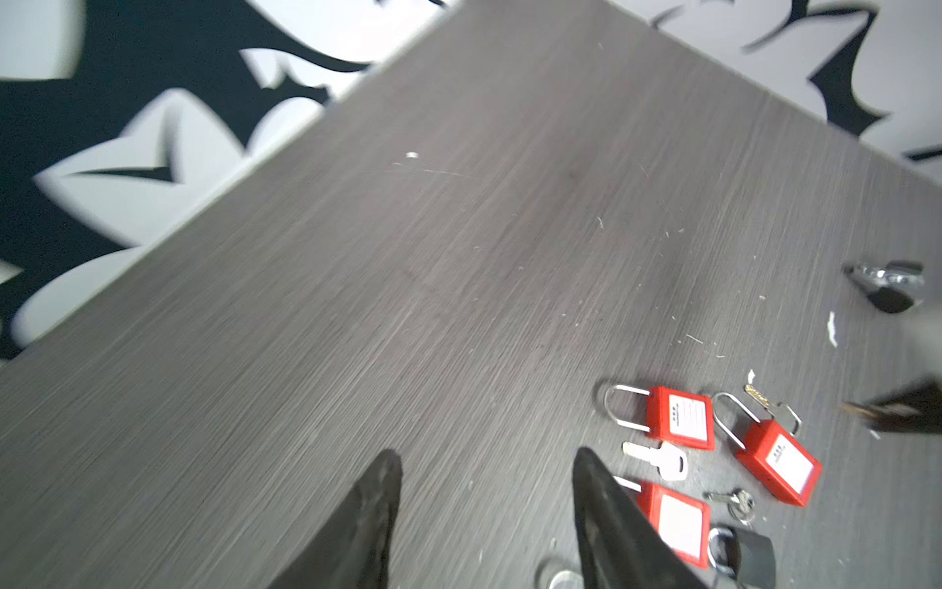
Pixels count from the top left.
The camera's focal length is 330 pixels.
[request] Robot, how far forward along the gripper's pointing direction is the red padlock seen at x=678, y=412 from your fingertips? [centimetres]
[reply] 13.0 cm
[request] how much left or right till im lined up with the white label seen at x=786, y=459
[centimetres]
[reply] 24.3 cm to the right
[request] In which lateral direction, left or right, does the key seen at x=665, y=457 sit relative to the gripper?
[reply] right
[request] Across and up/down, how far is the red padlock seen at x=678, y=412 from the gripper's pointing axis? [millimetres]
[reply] 160 mm to the right, 120 mm down
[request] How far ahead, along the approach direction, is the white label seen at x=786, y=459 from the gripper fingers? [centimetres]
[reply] 11.0 cm
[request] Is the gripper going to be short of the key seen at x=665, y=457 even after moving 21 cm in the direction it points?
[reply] no
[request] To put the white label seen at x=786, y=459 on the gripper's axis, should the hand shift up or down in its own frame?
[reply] down
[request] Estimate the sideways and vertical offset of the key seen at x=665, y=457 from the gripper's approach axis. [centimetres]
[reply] 15.2 cm to the right, 15.5 cm down
